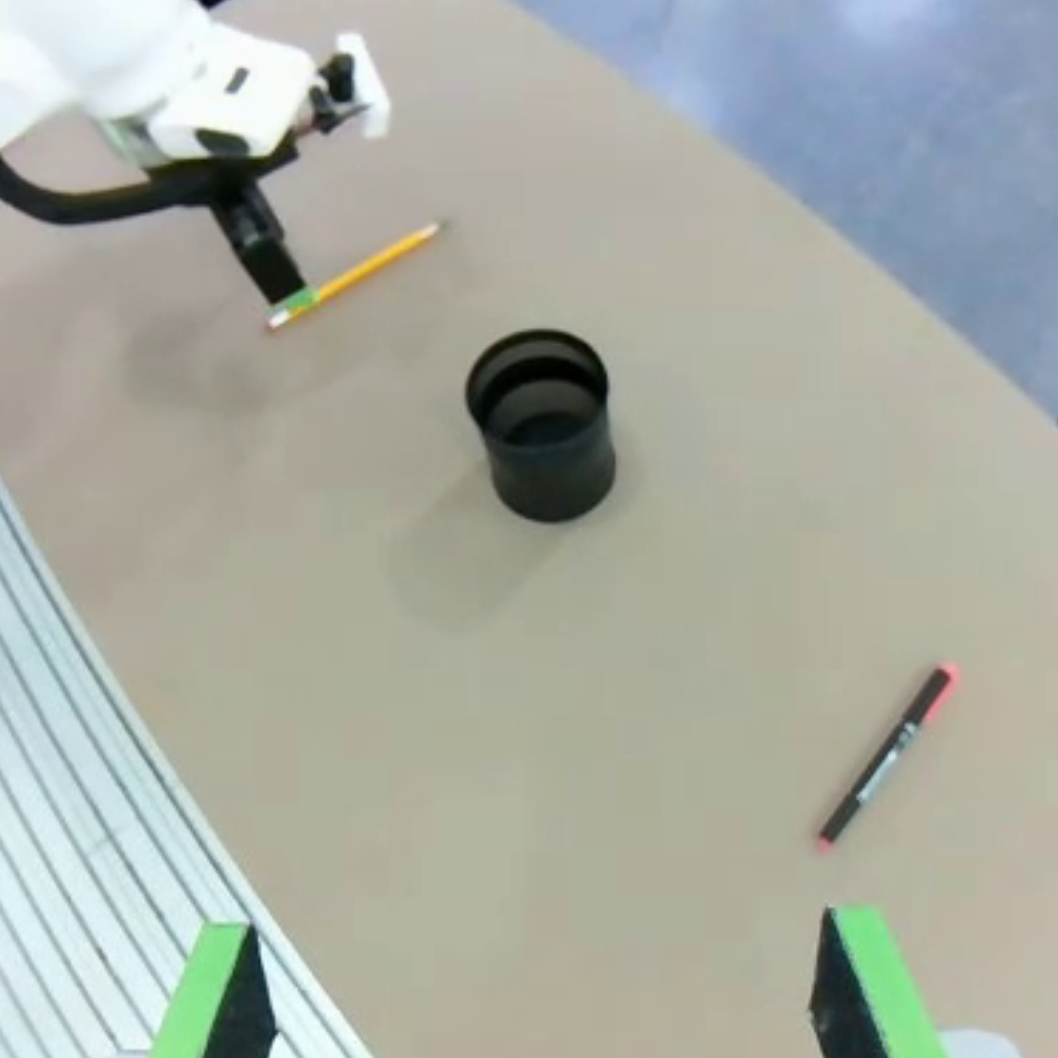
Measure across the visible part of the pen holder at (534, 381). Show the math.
Physical size ~ 11.8 cm
Edges: (532, 330), (547, 519)
Apparent size = sqrt((547 - 532)**2 + (519 - 330)**2) = 190 px
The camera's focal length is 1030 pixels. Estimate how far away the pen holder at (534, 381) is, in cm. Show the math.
Distance = focal length * physical size / apparent size = 1030 * 11.8 / 190 = 64.0 cm
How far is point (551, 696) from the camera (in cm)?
62.0
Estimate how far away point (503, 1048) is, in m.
0.560
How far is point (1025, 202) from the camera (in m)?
1.777
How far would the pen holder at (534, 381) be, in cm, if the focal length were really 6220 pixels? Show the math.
Distance = focal length * physical size / apparent size = 6220 * 11.8 / 190 = 386.3 cm
